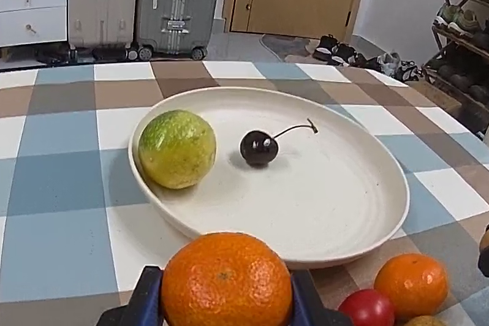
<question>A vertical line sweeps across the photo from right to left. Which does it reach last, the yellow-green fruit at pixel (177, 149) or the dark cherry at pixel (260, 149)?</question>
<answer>The yellow-green fruit.</answer>
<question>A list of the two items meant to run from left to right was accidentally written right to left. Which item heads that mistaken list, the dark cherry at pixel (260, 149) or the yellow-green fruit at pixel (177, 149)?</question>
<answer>The dark cherry.</answer>
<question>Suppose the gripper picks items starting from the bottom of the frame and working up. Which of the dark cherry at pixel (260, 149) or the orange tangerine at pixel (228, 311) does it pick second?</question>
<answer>The dark cherry.</answer>
